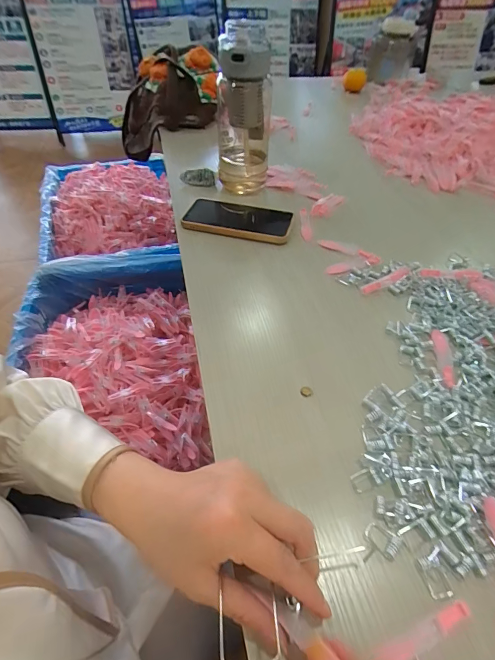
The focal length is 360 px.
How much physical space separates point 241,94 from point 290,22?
2008 mm

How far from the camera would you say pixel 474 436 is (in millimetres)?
302

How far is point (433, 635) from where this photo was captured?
211 mm

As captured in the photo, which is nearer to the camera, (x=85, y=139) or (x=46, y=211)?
(x=46, y=211)

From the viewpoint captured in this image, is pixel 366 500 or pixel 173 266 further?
pixel 173 266

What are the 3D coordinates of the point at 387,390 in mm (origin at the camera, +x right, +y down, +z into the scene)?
(131, 57, 334)

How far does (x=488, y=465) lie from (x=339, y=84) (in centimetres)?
106.1

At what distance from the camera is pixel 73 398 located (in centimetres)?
34.1

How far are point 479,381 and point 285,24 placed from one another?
234.6cm

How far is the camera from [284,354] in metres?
0.608

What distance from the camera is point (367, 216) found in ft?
1.970

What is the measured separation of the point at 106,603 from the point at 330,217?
1.814 ft

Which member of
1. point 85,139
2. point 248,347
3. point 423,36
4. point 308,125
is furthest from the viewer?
point 85,139

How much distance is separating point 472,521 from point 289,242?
0.360m

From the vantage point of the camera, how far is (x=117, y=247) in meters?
1.076

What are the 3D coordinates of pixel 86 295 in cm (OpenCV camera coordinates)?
(-45.7, -9.9, 100.9)

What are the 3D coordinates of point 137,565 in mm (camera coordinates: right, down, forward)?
(-118, 252, 376)

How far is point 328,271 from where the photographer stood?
1.475 feet

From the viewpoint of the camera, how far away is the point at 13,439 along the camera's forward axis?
282 mm

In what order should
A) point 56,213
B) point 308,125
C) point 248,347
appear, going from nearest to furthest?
1. point 248,347
2. point 308,125
3. point 56,213

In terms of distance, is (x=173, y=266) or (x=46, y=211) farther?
(x=46, y=211)

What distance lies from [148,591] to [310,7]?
105.26 inches

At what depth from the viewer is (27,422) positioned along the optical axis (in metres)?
0.289
